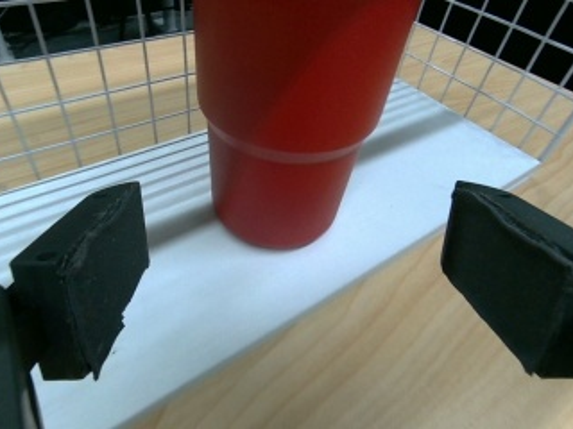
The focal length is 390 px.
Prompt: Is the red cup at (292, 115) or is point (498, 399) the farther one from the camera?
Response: point (498, 399)

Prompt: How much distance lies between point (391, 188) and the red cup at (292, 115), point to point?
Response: around 134 millimeters

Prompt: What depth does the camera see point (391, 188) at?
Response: around 257 millimeters

